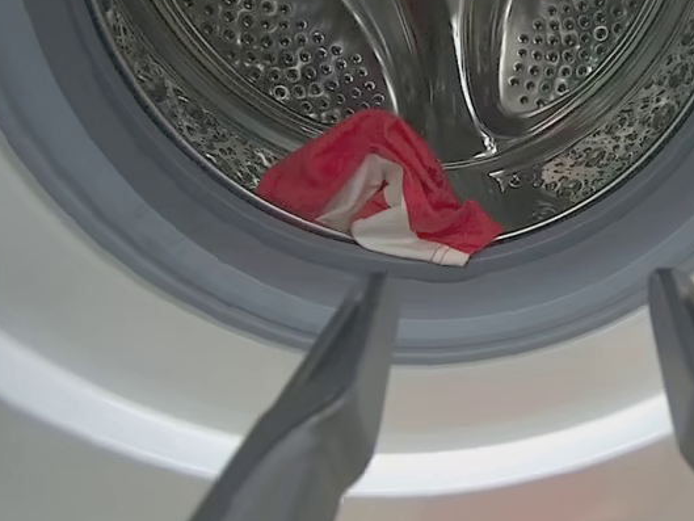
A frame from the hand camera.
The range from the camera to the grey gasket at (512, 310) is 277 mm.
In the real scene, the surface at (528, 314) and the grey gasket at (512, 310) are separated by 7 mm, point to point.
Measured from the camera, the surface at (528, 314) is 275 mm away.
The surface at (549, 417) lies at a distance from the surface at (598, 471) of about 39 mm.
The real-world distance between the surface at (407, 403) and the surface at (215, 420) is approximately 85 mm.
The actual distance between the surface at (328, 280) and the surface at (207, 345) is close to 55 mm.
